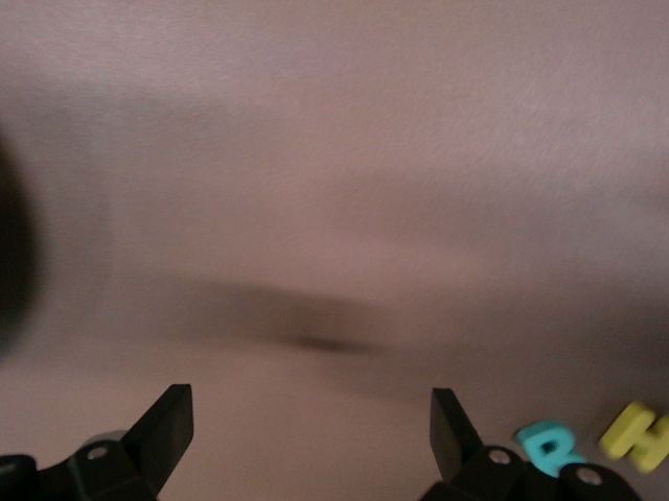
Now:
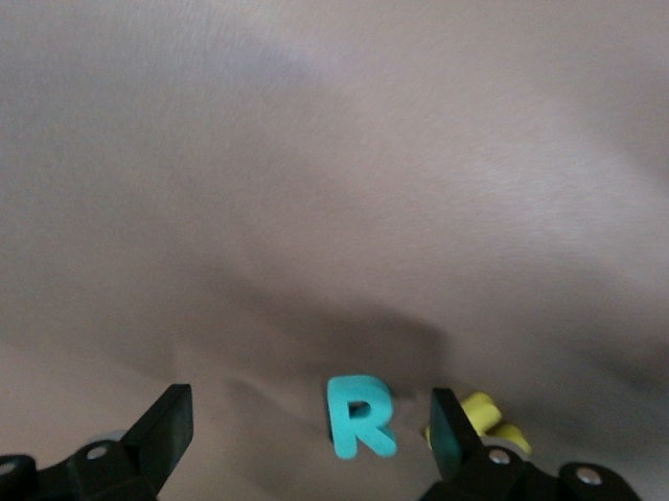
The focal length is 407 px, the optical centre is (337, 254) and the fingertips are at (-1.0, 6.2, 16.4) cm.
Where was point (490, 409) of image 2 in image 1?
[646, 415]
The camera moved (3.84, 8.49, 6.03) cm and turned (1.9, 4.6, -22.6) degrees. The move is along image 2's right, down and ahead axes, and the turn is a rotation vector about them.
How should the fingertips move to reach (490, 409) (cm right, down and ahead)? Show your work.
Match in image 1: (646, 415)
Lens distortion: small
Corrected for the turn = (646, 415) rotated by (-1.9, -4.6, 22.6) degrees = (520, 520)
Parallax in y = 520 - 409 = 111 px
Pixels from centre = 520 - 254 = 266 px
Depth = (focal length * move down - pixels from centre * move ahead) / parallax = (407 * 8.49 - 266 * 6.03) / 111 = (3455.43 - 1603.98) / 111 = 1851.45 / 111 = 16.7 cm
Right of the camera = (x - centre x) * depth / focal length = (490 - 337) * 16.7 / 407 = 6.3 cm
Down from the camera = (y - centre y) * depth / focal length = (409 - 254) * 16.7 / 407 = 6.4 cm
Offset = (right, down, depth) - fingertips = (6.3, 6.4, 16.7) - (-1.0, 6.2, 16.4) = (7.3, 0.2, 0.3) cm
Is that point where the fingertips would close? no
